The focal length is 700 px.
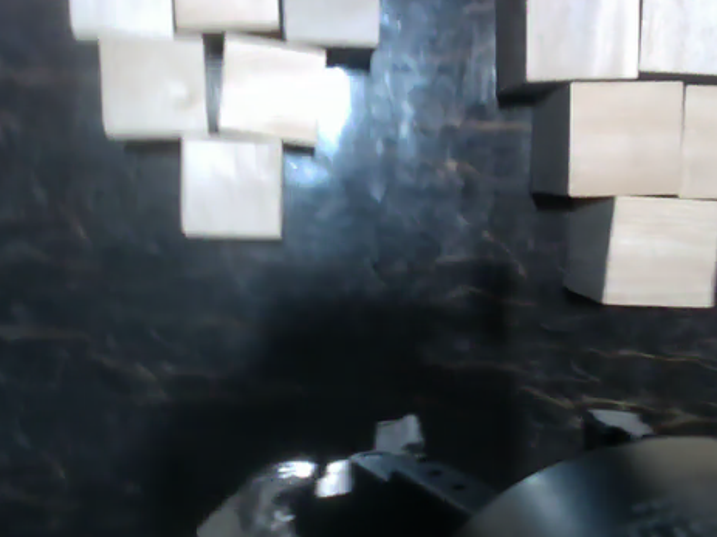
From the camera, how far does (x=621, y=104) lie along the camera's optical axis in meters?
0.358

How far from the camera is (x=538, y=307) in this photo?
42.9cm

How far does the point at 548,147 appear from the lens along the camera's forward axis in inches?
15.25

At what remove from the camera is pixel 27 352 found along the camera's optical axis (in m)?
0.408

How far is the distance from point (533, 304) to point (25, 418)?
1.009ft

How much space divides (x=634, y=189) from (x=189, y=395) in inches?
10.88

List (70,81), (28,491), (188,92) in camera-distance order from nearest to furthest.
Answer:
(188,92)
(70,81)
(28,491)

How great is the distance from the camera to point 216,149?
35.6 cm

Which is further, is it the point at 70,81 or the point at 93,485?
the point at 93,485

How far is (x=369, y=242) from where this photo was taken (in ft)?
1.365

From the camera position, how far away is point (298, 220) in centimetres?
41.1

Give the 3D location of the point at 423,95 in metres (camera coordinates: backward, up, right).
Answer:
(-0.408, 0.101, 0.038)

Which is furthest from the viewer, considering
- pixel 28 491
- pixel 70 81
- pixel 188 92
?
pixel 28 491

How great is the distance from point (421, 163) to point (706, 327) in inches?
8.29

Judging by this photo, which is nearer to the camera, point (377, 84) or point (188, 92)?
point (188, 92)

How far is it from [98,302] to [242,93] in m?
0.151

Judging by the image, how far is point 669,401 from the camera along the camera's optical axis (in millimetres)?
446

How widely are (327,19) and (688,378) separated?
313 millimetres

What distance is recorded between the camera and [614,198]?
14.44 inches

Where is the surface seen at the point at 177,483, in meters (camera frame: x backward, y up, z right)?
(-0.426, -0.129, -0.109)

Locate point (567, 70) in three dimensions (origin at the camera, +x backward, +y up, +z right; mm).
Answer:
(-354, 100, 106)

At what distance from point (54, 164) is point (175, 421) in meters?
0.162
